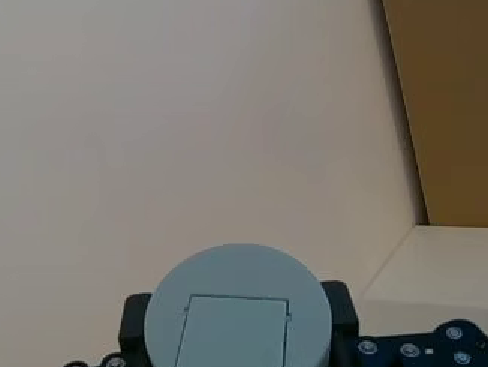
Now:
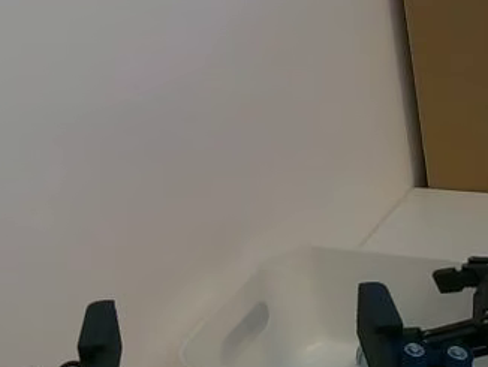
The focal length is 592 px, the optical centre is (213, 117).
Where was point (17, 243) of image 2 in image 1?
[28, 317]
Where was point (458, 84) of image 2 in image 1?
[452, 122]
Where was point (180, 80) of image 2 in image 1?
[179, 140]
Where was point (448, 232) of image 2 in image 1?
[454, 271]
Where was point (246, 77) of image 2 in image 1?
[243, 132]
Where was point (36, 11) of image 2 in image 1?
[38, 87]
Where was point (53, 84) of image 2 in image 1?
[56, 156]
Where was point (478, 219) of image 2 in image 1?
[482, 255]
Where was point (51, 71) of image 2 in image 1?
[54, 143]
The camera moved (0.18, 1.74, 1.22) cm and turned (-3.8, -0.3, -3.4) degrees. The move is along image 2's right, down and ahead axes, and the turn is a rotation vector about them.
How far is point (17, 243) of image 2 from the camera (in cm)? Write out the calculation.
In image 1: (28, 317)
Lens distortion: small
Corrected for the turn = (28, 317) rotated by (3.8, 0.3, 3.4) degrees = (25, 263)
Parallax in y = 263 − 243 = 20 px
Pixels from centre = 263 − 117 = 146 px
Depth = (focal length × move down − pixels from centre × move ahead) / parallax = (592 × 1.74 − 146 × 1.22) / 20 = (1030.08 − 178.12) / 20 = 851.96 / 20 = 42.6 cm
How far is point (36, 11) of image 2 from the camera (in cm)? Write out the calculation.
In image 1: (38, 87)
Lens distortion: small
Corrected for the turn = (38, 87) rotated by (3.8, 0.3, 3.4) degrees = (44, 37)
Parallax in y = 37 − 11 = 26 px
Pixels from centre = 37 − 117 = -80 px
Depth = (focal length × move down − pixels from centre × move ahead) / parallax = (592 × 1.74 − (-80) × 1.22) / 26 = (1030.08 − (-97.6)) / 26 = 1127.68 / 26 = 43.4 cm
